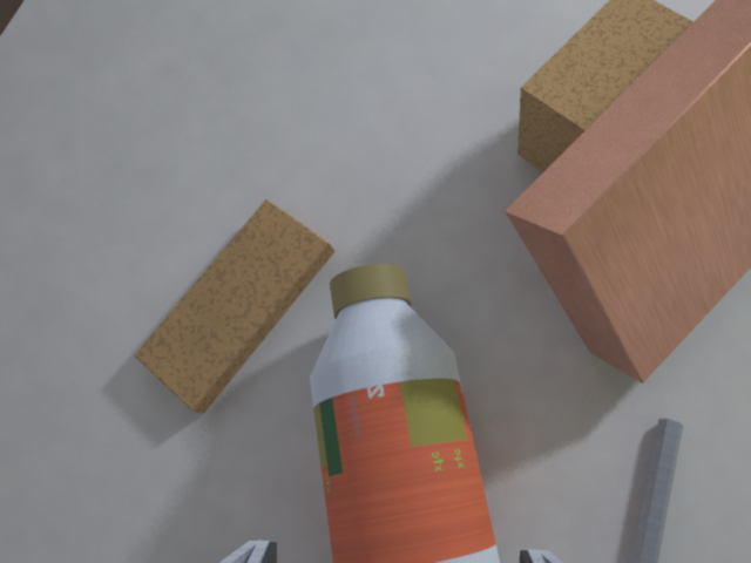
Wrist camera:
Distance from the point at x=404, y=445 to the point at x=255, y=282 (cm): 11.0
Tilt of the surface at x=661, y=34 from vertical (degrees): 90
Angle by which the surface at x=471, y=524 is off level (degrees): 53
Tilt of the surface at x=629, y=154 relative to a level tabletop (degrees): 33
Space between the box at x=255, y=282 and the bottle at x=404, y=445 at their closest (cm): 2.4
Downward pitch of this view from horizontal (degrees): 68
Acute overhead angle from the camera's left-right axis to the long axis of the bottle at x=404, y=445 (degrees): 80
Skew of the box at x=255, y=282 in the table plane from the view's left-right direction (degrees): 51
